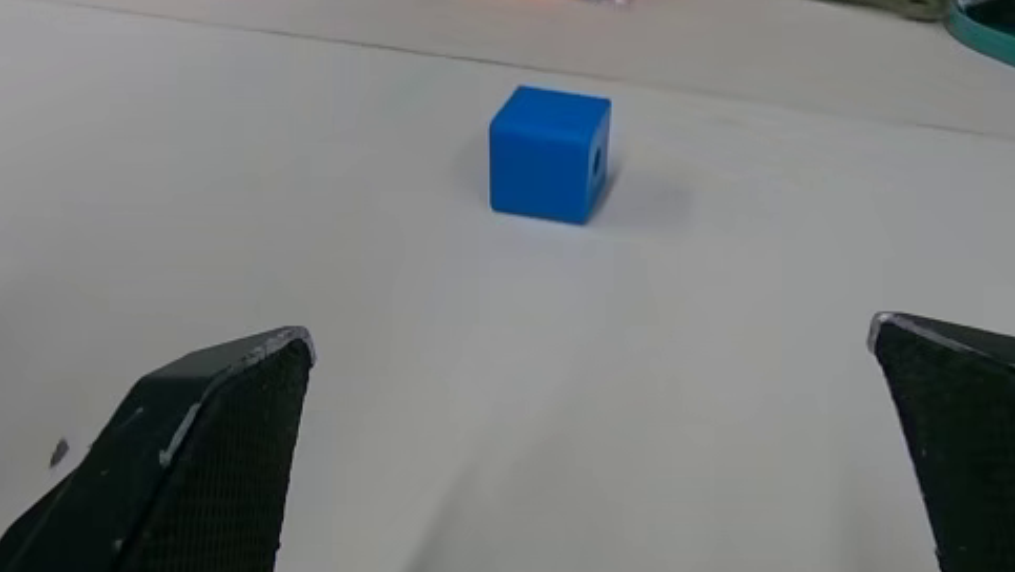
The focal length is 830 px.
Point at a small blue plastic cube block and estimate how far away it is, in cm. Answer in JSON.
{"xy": [547, 135], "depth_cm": 22.2}
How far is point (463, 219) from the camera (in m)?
0.237
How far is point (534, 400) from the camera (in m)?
0.174
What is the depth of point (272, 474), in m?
0.088
